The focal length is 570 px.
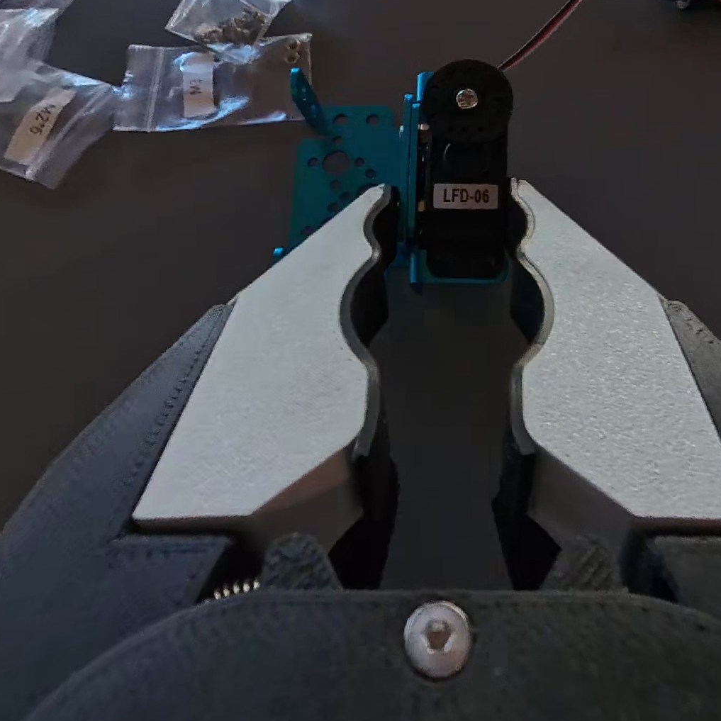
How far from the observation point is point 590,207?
0.167m

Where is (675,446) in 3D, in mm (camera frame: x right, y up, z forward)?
(40, -10, 69)

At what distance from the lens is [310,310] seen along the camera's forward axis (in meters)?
0.096

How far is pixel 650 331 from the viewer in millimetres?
83

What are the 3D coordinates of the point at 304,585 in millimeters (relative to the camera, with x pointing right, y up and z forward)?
(-4, -21, 65)

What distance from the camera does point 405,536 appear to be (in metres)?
0.157

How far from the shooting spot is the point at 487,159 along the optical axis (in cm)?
12.4

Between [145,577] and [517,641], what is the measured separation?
0.125 feet

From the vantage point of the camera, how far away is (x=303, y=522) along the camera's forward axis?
7.5 centimetres

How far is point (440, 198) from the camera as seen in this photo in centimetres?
12.5

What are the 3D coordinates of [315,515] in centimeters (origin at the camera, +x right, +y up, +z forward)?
(-0.4, -1.7, 7.6)

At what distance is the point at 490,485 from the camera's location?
0.511ft

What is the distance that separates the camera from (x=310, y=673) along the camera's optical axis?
0.056 meters
